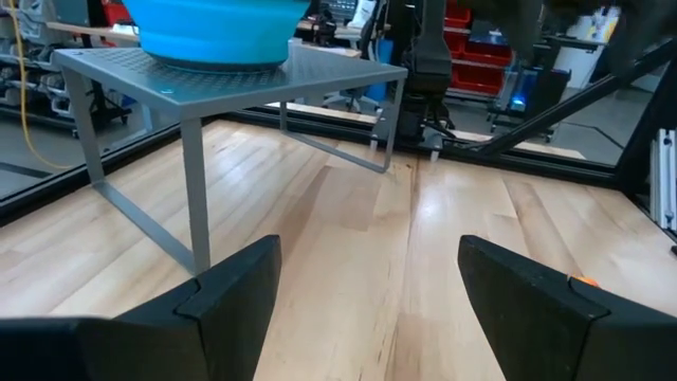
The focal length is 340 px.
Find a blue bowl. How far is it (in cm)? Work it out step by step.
Location: (203, 35)
Edges: (140, 35), (292, 35)
Span in pixels = 292 - 140 = 152 px
Real span ~ 13.4 cm
Depth = focal length * real span / span in pixels = 340 * 13.4 / 152 = 30.0 cm
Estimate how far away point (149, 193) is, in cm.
41.3
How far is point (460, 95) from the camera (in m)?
3.809
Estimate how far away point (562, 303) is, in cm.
6.4
